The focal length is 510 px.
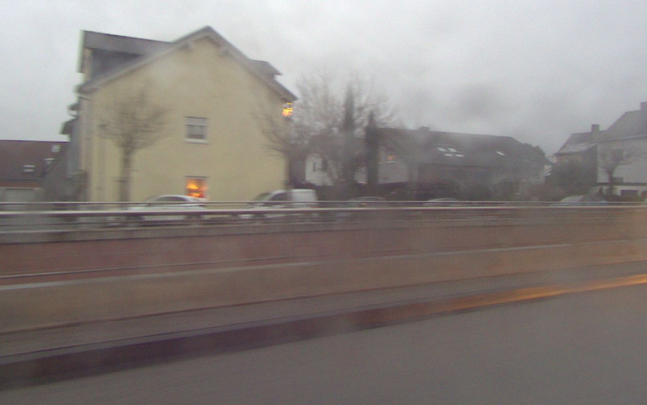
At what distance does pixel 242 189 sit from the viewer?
2601 centimetres

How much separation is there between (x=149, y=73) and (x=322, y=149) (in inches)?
546

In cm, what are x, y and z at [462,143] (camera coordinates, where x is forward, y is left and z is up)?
(5181, -1348, 565)

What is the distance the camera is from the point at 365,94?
113 feet

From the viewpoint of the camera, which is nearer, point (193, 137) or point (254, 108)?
point (193, 137)

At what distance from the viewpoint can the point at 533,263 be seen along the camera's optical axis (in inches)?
354

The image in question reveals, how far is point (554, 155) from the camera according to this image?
201 feet

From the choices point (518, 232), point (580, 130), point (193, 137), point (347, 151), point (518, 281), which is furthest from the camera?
point (580, 130)

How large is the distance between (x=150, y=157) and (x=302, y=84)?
1229 cm

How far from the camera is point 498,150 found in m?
52.8

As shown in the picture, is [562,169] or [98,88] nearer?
[98,88]

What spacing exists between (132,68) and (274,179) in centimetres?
907

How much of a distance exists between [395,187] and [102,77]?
1826cm

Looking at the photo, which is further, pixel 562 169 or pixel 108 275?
pixel 562 169

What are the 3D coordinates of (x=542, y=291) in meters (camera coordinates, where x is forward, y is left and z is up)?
(7.73, -3.09, -1.21)

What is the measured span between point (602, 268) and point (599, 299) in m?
2.12

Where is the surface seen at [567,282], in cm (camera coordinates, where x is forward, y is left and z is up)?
(817, -363, -114)

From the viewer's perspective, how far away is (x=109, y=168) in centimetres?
2220

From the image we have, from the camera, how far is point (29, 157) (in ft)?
194

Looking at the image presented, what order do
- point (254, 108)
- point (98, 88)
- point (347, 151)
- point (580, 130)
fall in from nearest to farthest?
point (98, 88) → point (254, 108) → point (347, 151) → point (580, 130)

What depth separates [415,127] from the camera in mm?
21806

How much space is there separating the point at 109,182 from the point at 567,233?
61.9 feet

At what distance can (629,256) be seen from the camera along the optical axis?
1071 cm
